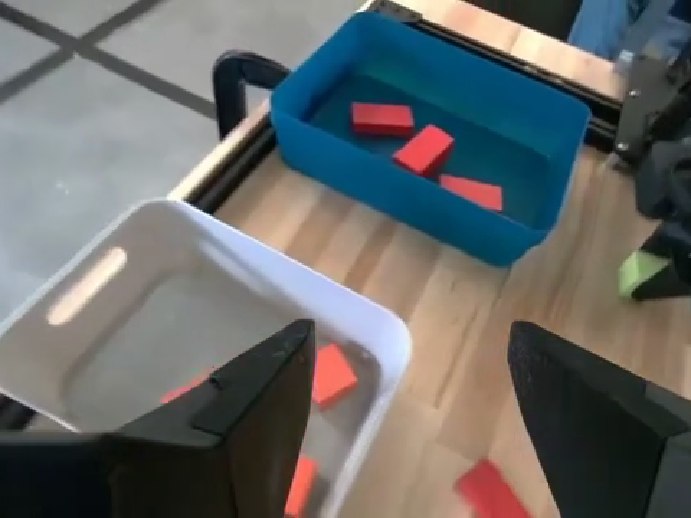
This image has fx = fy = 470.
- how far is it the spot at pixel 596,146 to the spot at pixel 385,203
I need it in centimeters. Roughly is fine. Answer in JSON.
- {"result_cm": 27}
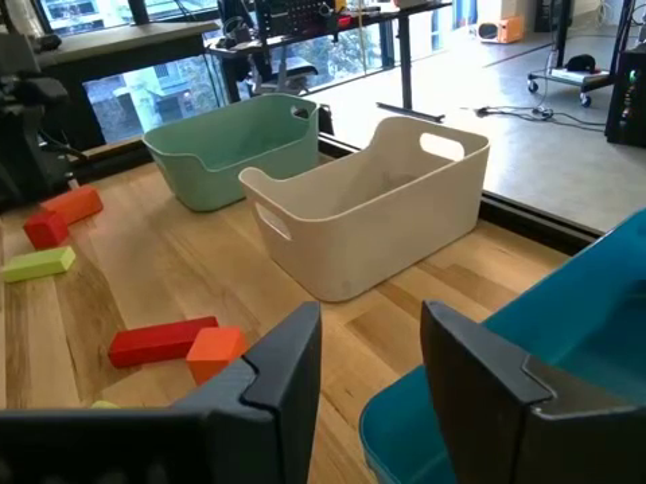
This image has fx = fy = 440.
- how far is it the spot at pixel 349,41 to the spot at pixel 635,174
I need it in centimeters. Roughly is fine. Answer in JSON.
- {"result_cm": 262}
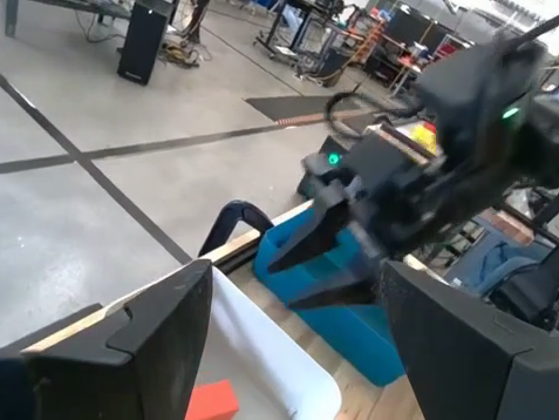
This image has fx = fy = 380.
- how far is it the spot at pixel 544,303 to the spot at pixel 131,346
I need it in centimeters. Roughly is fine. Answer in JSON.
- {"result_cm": 65}
